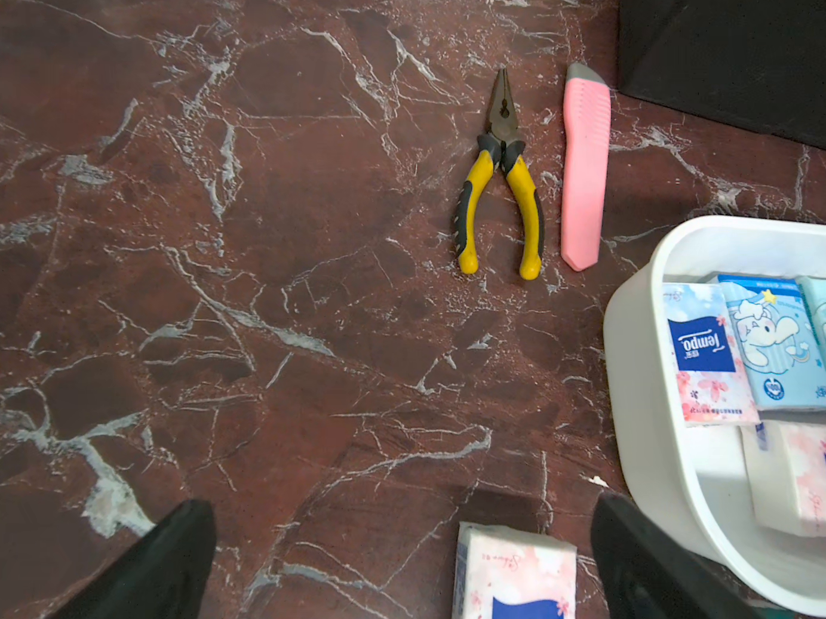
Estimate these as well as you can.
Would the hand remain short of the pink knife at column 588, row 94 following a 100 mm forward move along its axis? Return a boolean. true
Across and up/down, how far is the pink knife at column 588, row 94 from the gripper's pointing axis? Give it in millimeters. 138 mm right, 74 mm up
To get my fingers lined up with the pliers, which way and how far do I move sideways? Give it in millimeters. 68 mm right
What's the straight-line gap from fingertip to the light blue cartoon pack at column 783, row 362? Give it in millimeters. roughly 250 mm
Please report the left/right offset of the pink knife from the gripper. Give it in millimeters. 138 mm right
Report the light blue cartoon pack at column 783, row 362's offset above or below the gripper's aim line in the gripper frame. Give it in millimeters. 48 mm down
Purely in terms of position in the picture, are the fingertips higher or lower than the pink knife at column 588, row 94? lower
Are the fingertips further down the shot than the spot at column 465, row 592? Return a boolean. false
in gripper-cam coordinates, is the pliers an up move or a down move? up
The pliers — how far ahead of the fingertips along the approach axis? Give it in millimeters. roughly 225 mm
